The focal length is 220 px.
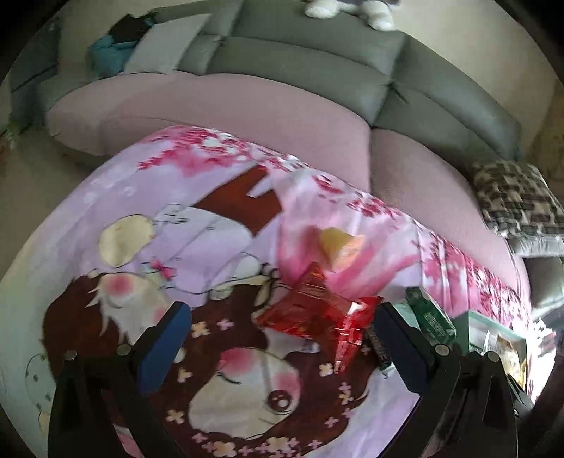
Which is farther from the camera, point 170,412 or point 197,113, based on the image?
point 197,113

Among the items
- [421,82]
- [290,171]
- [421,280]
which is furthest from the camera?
[421,82]

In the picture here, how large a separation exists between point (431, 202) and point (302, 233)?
352mm

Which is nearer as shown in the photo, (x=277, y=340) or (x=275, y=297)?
(x=277, y=340)

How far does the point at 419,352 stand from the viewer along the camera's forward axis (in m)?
0.06

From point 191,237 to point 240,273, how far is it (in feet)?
0.19

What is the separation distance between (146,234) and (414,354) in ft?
0.73

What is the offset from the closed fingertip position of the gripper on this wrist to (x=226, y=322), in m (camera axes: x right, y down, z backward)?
(-0.044, 0.030, -0.032)

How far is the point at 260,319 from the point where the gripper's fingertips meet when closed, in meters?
0.05

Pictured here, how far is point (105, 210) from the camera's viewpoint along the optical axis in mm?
181

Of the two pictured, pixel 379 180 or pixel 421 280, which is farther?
pixel 379 180

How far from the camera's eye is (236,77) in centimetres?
62.9

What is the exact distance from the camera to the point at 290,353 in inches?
6.32

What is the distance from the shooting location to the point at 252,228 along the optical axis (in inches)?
8.46

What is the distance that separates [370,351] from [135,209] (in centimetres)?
27.8

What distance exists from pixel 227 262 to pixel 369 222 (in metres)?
0.20

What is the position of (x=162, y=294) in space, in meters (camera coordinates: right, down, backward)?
(-0.099, 0.043, -0.157)

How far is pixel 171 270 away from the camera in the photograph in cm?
16.8

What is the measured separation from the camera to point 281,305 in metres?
0.16

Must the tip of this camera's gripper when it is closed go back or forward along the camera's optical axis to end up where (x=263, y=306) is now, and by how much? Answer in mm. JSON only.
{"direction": "forward", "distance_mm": 47}

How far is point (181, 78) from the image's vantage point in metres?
0.59

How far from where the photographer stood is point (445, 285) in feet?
0.80

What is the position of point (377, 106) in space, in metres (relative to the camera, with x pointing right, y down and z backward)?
(0.391, -0.549, -0.687)

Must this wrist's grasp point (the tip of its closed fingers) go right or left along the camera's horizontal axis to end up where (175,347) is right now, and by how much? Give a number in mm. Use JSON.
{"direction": "left", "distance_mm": 49}

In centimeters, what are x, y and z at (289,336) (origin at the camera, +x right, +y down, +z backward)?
(0.7, 7.8, -16.9)

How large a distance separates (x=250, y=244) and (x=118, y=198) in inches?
6.58

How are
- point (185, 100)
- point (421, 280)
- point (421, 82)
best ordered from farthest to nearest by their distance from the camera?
point (421, 82) > point (185, 100) > point (421, 280)
